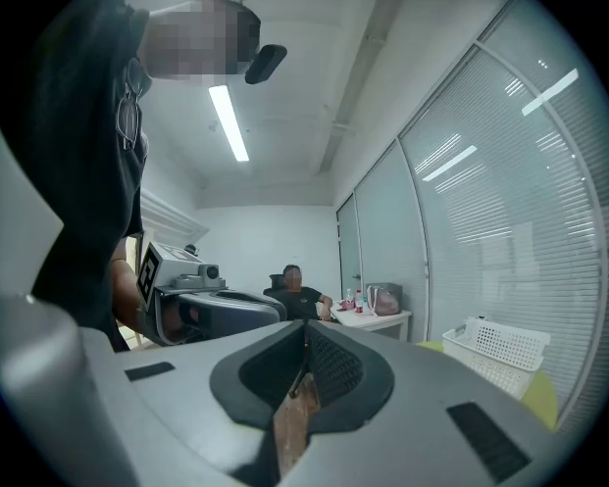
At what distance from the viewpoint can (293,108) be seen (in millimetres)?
1842

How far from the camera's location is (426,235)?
93.9 cm

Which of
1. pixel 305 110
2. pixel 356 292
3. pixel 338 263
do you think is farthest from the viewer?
pixel 338 263

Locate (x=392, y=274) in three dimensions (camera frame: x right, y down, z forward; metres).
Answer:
(0.878, 0.312, 1.331)

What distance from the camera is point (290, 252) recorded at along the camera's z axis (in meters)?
2.920

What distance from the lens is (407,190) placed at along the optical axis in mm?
1107

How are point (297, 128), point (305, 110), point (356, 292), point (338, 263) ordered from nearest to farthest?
point (356, 292), point (305, 110), point (297, 128), point (338, 263)

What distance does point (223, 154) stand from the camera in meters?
2.441

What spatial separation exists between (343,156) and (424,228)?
2172 mm

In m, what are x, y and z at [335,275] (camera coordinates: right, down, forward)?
(0.628, 0.649, 2.891)

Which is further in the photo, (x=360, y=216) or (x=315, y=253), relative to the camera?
(x=315, y=253)

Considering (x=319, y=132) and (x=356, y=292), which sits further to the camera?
(x=319, y=132)

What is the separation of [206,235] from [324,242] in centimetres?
250.4

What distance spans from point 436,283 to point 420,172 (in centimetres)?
85.7

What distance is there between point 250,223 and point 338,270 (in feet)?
6.730

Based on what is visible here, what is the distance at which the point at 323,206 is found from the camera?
3.171m

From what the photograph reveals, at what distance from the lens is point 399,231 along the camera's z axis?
1.244 m

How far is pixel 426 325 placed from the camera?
838 mm

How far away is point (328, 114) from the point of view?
1806 mm

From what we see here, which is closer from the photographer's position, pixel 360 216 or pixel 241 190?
pixel 360 216

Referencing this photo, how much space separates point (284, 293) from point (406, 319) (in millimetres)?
1141

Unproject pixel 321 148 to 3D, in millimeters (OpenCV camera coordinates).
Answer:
(321, -1842, 2575)

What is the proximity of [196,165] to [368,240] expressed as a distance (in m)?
3.582
